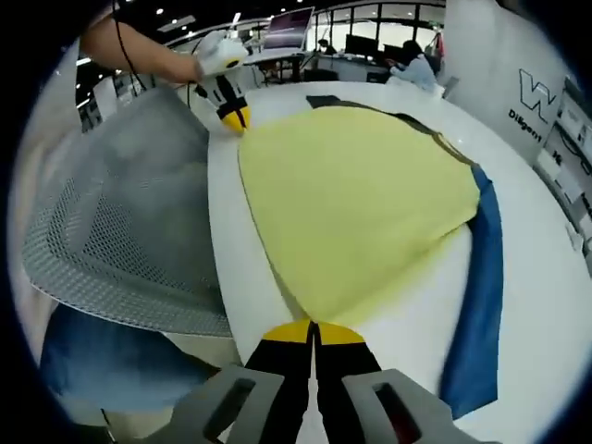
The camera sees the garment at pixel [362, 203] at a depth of 208 mm.
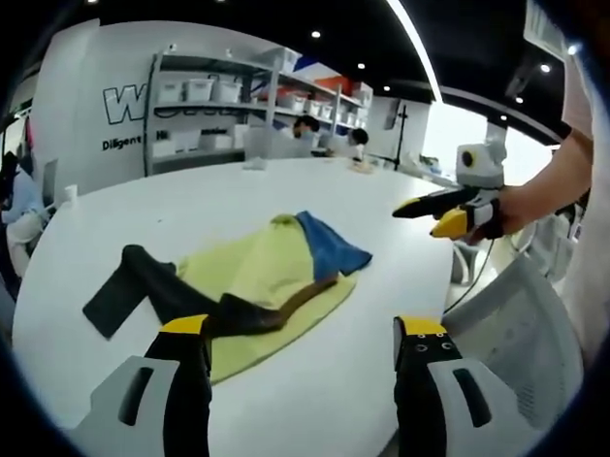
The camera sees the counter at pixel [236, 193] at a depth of 656 mm.
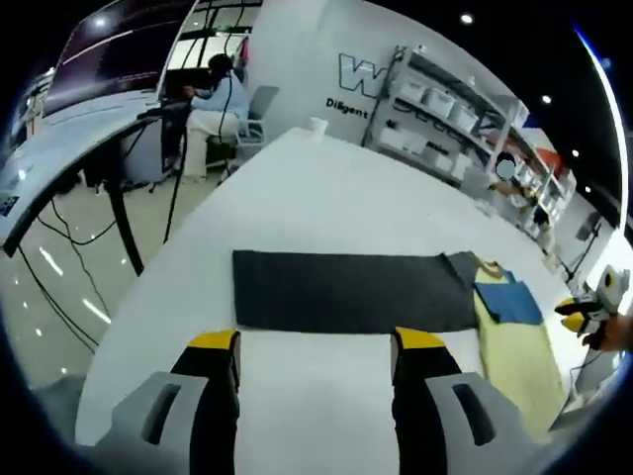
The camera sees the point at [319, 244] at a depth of 263 mm.
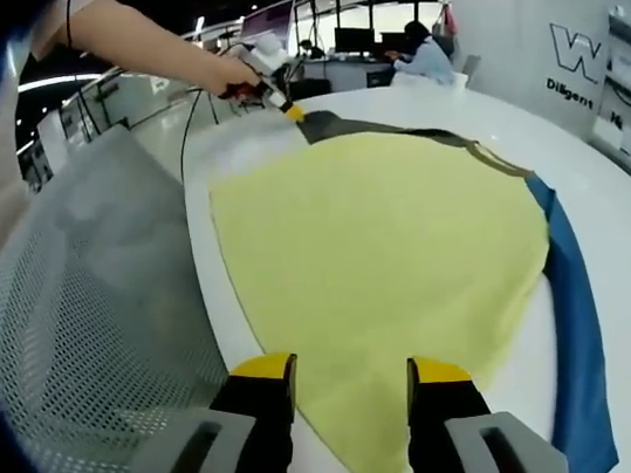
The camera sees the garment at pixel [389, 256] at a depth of 204 mm.
